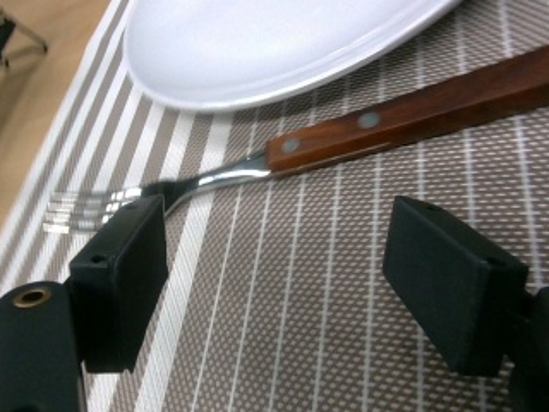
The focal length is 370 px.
* **depth reading for the fork near (321, 150):** 12.5 centimetres
* **the surface at (541, 316) z distance from camera:** 6.3 centimetres
* **depth offset the surface at (215, 28) relative to the surface at (271, 328):** 8.3 centimetres
* **range to the surface at (539, 261):** 9.6 centimetres
* **the surface at (242, 81) distance from lens:** 15.4 centimetres
